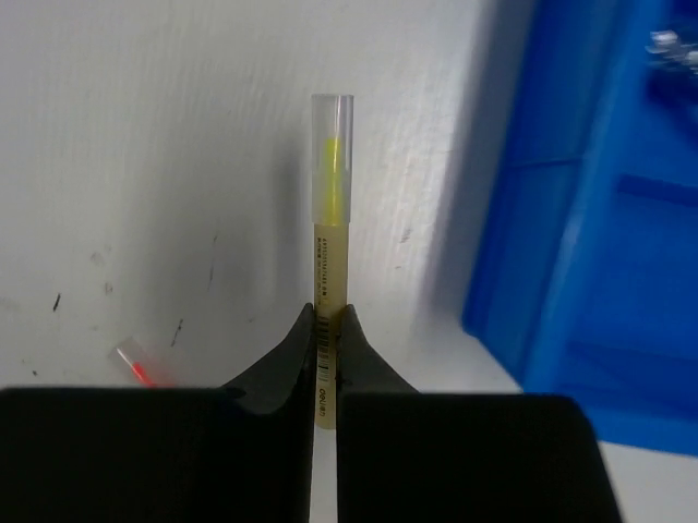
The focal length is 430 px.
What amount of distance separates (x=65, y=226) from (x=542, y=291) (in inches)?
8.47

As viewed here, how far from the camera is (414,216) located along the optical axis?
21.2cm

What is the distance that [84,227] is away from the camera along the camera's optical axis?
0.207 metres

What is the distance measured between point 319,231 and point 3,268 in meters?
0.182

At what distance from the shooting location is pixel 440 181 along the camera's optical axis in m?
0.209

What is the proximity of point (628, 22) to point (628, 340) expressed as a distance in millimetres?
165

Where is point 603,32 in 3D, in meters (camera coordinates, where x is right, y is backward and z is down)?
(0.079, -0.131, -0.073)

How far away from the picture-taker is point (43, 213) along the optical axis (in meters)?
0.206

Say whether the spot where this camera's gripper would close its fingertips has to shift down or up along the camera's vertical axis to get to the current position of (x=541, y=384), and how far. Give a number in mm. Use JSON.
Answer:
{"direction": "down", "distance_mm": 21}

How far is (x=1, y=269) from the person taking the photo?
0.210 m

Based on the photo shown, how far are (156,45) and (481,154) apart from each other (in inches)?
6.31

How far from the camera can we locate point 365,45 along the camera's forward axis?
19.7cm

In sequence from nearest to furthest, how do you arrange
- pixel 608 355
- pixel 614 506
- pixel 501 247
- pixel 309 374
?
pixel 614 506, pixel 309 374, pixel 501 247, pixel 608 355

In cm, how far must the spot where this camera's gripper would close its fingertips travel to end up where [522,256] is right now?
7.7

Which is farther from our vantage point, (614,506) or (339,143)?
(339,143)

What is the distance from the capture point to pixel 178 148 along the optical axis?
0.202 meters

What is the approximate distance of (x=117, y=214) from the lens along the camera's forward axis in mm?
207

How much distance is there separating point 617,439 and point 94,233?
9.42 inches

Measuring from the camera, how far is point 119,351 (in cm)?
22.0

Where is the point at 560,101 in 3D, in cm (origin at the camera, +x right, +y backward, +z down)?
(7.7, -15.4, -6.1)

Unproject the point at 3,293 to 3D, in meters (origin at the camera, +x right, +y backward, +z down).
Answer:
(-0.174, -0.212, 0.013)

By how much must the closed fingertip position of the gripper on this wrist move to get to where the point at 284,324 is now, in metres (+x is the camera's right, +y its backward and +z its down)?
(-0.027, -0.070, 0.012)

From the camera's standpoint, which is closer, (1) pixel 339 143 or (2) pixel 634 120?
(1) pixel 339 143

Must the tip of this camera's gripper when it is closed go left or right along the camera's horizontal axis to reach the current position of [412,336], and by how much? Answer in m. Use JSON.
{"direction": "right", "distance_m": 0.039}

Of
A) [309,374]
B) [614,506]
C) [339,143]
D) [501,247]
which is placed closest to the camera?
[614,506]

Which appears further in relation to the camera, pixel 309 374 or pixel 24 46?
pixel 24 46

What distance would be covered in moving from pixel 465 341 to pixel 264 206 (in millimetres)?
125
